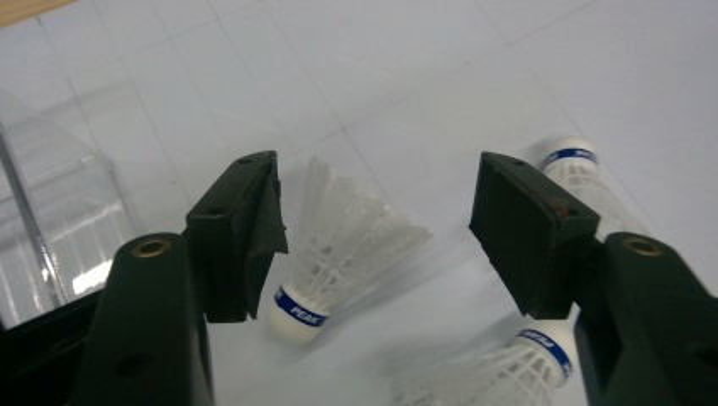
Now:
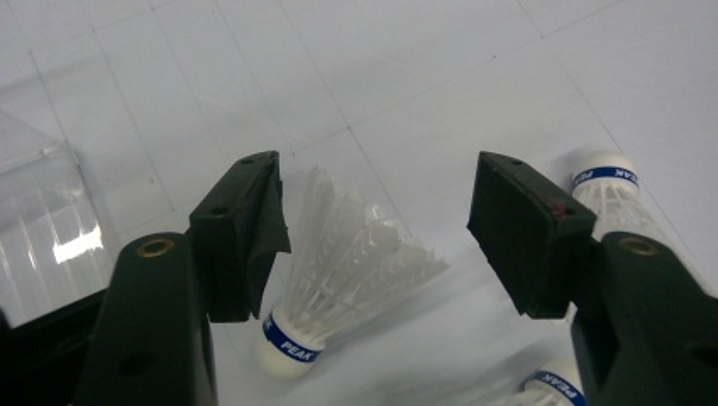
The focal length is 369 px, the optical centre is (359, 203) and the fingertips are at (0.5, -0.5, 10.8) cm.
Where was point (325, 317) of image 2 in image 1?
[328, 283]
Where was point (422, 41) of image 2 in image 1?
[404, 53]
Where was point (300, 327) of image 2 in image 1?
[307, 295]
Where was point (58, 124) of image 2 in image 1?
[92, 138]
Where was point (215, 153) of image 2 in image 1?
[228, 156]
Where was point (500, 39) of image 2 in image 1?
[472, 48]
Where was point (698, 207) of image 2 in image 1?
[657, 183]
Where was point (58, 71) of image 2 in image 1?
[91, 94]
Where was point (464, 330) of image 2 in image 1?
[454, 300]
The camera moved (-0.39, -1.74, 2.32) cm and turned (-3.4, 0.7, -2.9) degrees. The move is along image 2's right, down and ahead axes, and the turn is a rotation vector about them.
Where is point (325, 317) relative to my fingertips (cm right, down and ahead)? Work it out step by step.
Same point in image 1: (328, 283)
Lens distortion: small
With the camera's turn undone = (328, 283) rotated by (3.4, -0.7, 2.9) degrees = (320, 259)
Disparity in y = 259 - 317 = -58 px
Pixels from centre = 259 - 203 = 56 px
Depth = (focal length * move down - pixels from centre * move ahead) / disparity = (369 * (-1.74) - 56 * 2.32) / (-58) = (-642.06 - 129.92) / (-58) = -771.98 / (-58) = 13.3 cm
Right of the camera = (x - centre x) * depth / focal length = (325 - 359) * 13.3 / 369 = -1.2 cm
Down from the camera = (y - centre y) * depth / focal length = (317 - 203) * 13.3 / 369 = 4.1 cm
Offset = (right, down, depth) - fingertips = (-1.2, 4.1, 13.3) - (0.5, -0.5, 10.8) = (-1.7, 4.6, 2.5) cm
Between the fingers? no
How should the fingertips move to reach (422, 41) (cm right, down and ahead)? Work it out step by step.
Same point in image 1: (404, 53)
Lens distortion: small
With the camera's turn undone = (404, 53) rotated by (3.4, -0.7, 2.9) degrees = (409, 30)
Disparity in x = 409 - 422 = -13 px
Pixels from centre = 409 - 359 = 50 px
Depth = (focal length * move right - pixels from centre * move ahead) / disparity = (369 * (-0.39) - 50 * 2.32) / (-13) = (-143.91 - 116) / (-13) = -259.91 / (-13) = 20.0 cm
Right of the camera = (x - centre x) * depth / focal length = (422 - 359) * 20.0 / 369 = 3.4 cm
Down from the camera = (y - centre y) * depth / focal length = (41 - 203) * 20.0 / 369 = -8.8 cm
Offset = (right, down, depth) - fingertips = (3.4, -8.8, 20.0) - (0.5, -0.5, 10.8) = (2.9, -8.3, 9.2) cm
Between the fingers? no
